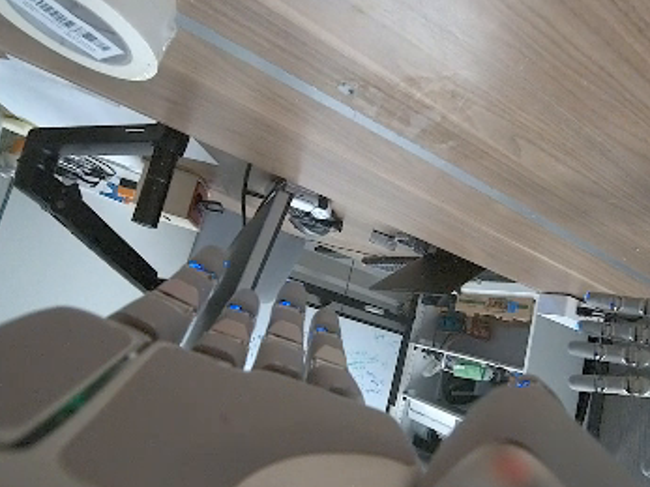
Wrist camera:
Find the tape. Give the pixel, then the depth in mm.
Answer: (70, 8), 293 mm
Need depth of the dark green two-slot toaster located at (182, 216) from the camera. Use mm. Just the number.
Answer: can't see any dark green two-slot toaster
